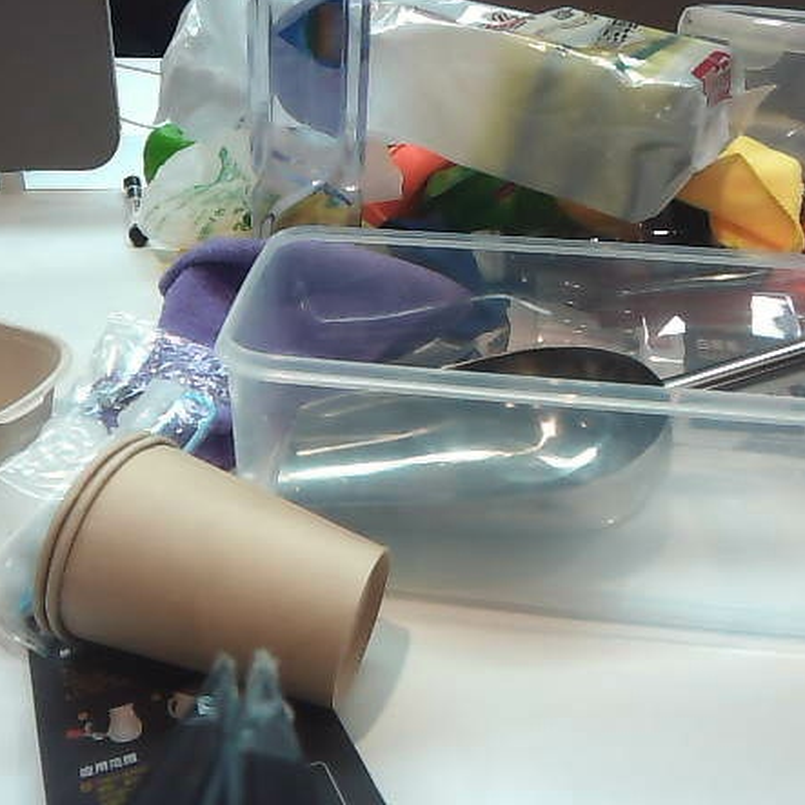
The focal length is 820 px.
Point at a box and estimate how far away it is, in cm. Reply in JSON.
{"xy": [713, 509], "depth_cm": 28.6}
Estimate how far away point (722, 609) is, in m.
0.31
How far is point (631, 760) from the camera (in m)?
0.26
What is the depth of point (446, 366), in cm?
41.7
